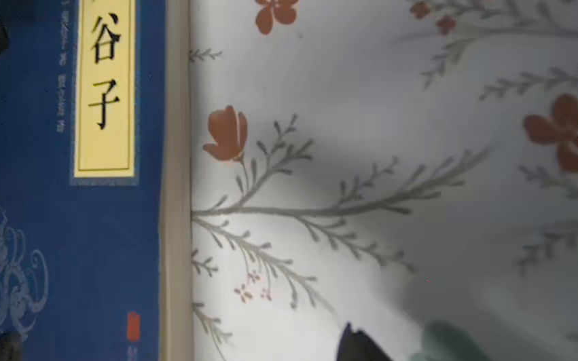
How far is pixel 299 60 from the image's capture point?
0.126 m

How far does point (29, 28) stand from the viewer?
0.161 metres

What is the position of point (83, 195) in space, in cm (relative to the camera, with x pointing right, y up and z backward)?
(-6.9, -0.5, -14.5)

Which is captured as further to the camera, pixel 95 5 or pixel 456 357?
pixel 95 5

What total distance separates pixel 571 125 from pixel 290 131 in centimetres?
5.9

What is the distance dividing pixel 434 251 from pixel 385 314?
18 mm

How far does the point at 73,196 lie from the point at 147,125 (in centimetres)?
4.1

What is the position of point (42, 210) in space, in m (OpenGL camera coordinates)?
(-0.090, -0.011, -0.156)

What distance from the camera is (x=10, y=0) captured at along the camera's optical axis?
6.55 inches

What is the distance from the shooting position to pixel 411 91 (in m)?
0.115

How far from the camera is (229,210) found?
0.135 meters

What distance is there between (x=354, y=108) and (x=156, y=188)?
0.193ft

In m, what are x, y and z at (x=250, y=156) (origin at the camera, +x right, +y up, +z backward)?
(-0.012, 0.007, -0.132)

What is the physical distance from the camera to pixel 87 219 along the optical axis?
5.68 inches

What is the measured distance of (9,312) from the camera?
164 mm

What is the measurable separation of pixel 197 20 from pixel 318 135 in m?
0.054

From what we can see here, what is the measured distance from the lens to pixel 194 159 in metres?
0.140

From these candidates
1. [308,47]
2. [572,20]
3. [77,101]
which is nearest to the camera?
[572,20]

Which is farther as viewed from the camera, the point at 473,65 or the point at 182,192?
the point at 182,192

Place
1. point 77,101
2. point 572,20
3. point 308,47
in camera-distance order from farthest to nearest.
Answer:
point 77,101, point 308,47, point 572,20

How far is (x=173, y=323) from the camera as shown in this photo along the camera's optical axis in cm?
13.3

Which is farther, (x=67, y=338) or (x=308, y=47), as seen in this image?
(x=67, y=338)
